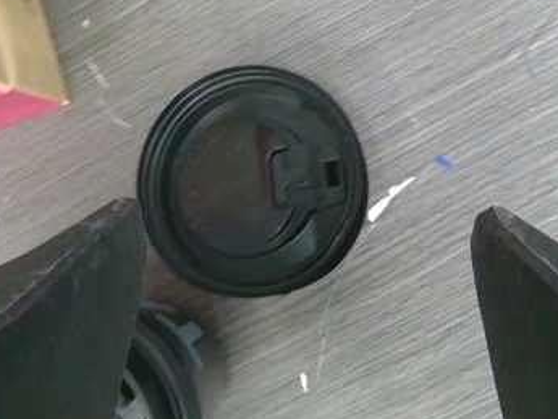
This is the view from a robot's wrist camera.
**Question:** Tell me if the black round lid is wider than 13cm.
**Answer:** No

**Question:** How far is the black round lid from where the picture was taken? Measure in centimeters.
**Answer:** 28.9cm

